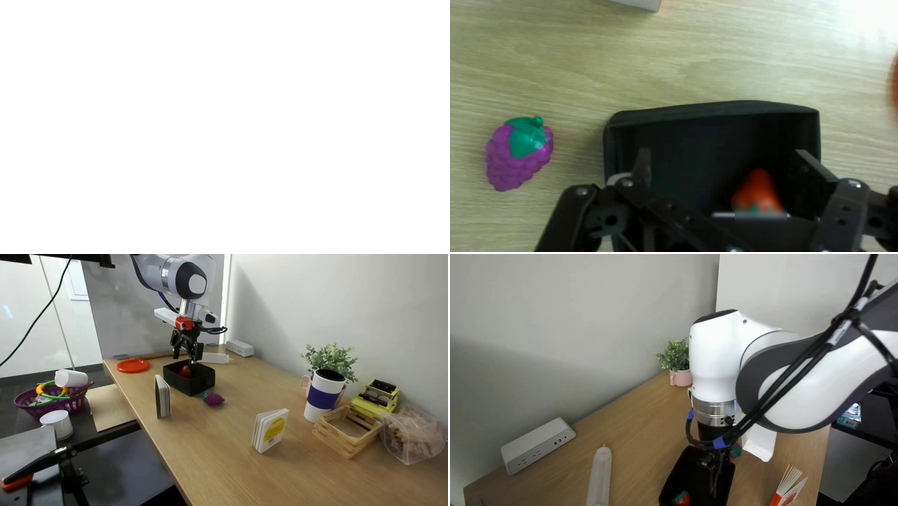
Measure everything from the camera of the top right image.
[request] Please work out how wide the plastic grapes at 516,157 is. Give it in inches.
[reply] approximately 2.4 in
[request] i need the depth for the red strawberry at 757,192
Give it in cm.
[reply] approximately 24.2 cm
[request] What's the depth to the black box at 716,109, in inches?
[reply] approximately 8.4 in
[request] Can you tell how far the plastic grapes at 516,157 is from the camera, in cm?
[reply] approximately 20.3 cm
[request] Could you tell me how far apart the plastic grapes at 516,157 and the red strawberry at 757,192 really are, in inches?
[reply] approximately 8.3 in
